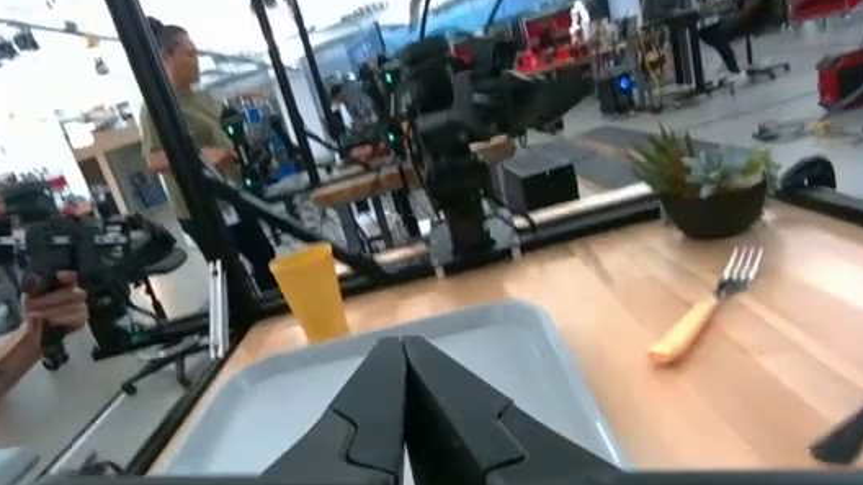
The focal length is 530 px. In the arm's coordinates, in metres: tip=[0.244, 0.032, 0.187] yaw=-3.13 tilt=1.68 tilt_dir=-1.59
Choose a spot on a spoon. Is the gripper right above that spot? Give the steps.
Spoon: pixel (854, 428)
Where the gripper would land: below the picture
Gap right in the picture: about 0.233 m
Gap up in the picture: about 0.180 m
Picture right, in the arm's axes = (cos(yaw), sin(yaw)) = (cos(-3.13), sin(-3.13)) = (-1.000, -0.012)
Picture up, in the arm's axes = (-sin(yaw), cos(yaw)) = (0.012, -1.000)
Move = gap right * picture right + gap up * picture up = 0.233 * (-1.000, -0.012) + 0.180 * (0.012, -1.000) = (-0.231, -0.183) m
New position = tip + move = (0.244, 0.032) + (-0.231, -0.183) = (0.013, -0.151) m
Distance to move = sqrt((-0.231)^2 + (-0.183)^2) = 0.295 m
Lined up (within 0.02 m)? 0.295 >= 0.02, so no
